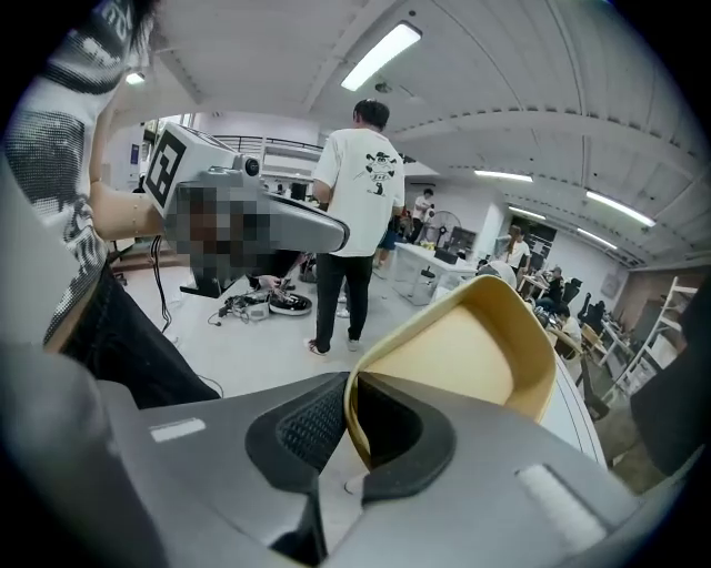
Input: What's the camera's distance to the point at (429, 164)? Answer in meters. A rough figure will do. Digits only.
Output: 4.02
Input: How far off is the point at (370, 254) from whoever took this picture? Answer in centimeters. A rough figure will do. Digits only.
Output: 96
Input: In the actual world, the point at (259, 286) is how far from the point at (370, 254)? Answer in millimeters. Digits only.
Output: 1445
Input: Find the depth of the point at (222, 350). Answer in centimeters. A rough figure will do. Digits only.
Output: 107
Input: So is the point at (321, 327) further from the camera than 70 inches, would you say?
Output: No
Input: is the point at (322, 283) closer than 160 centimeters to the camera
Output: Yes
